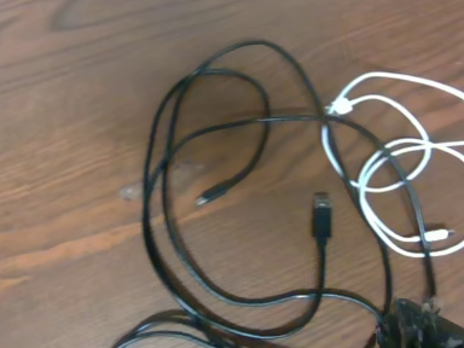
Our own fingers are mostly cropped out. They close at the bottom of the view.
**Question:** What forward distance along the gripper's pointing direction separates the fingertips from the black USB plug at (323, 208)?
**Answer:** I'd say 23.4 centimeters.

**Question:** do i go right to grab the black USB plug at (323, 208)? Yes or no?
**Answer:** yes

